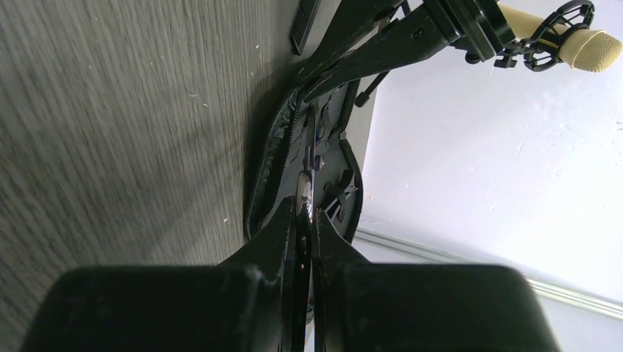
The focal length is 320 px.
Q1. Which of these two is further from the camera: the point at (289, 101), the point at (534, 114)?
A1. The point at (534, 114).

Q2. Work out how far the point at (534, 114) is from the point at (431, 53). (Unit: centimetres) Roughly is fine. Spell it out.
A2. Sixty-two centimetres.

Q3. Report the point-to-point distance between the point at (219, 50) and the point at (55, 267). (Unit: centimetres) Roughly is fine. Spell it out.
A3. Ten centimetres.

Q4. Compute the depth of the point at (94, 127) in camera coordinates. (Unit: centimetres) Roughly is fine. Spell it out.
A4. Nine centimetres.

